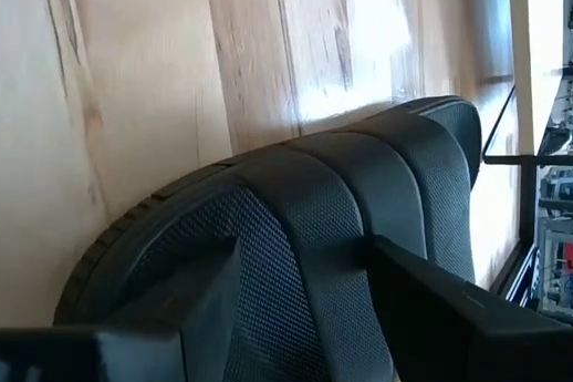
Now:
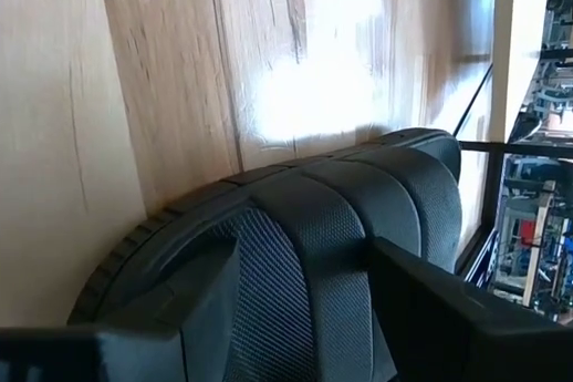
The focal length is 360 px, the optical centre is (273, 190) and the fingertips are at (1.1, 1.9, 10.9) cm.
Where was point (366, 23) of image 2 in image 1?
[398, 54]
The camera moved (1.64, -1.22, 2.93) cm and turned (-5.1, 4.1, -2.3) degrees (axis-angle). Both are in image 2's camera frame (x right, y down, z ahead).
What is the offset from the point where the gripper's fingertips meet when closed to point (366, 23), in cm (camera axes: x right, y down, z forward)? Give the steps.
In image 1: (398, 54)
Lens distortion: small
With the camera's turn undone = (398, 54) rotated by (5.1, -4.1, 2.3) degrees = (380, 24)
Disparity in x = 380 - 366 = 14 px
Pixels from centre = 380 - 273 = 107 px
Depth = (focal length * move right - pixels from centre * move ahead) / disparity = (360 * 1.64 - 107 * 2.93) / 14 = (590.4 - 313.51) / 14 = 276.89 / 14 = 19.8 cm
Right of the camera = (x - centre x) * depth / focal length = (366 - 273) * 19.8 / 360 = 5.1 cm
Down from the camera = (y - centre y) * depth / focal length = (23 - 190) * 19.8 / 360 = -9.2 cm
Offset = (right, down, depth) - fingertips = (5.1, -9.2, 19.8) - (1.1, 1.9, 10.9) = (4.0, -11.1, 8.9) cm
Is that point where the fingertips would close? no
